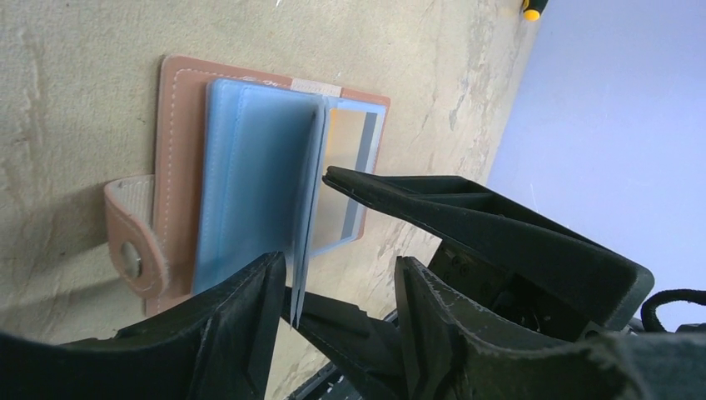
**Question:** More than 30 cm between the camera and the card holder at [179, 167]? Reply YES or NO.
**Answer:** NO

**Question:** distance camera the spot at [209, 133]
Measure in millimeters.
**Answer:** about 136 mm

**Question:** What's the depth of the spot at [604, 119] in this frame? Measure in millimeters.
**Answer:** about 659 mm

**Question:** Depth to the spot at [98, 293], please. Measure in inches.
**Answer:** about 4.9 in

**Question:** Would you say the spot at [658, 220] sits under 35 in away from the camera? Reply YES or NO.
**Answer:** YES

